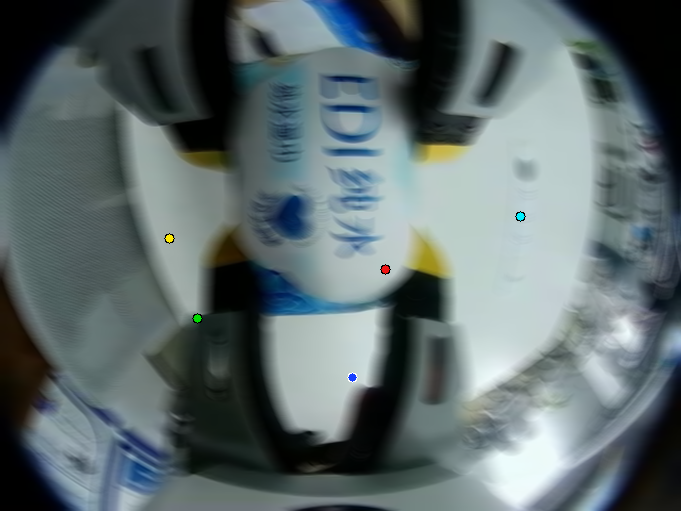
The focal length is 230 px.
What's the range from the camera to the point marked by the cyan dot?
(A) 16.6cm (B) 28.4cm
B
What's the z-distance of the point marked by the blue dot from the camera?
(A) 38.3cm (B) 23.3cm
A
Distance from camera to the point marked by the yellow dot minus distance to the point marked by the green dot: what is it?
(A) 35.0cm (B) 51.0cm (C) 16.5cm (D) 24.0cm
C
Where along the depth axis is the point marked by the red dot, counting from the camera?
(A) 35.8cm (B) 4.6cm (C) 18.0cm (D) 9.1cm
D
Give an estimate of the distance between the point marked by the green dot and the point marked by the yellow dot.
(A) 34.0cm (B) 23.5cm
B
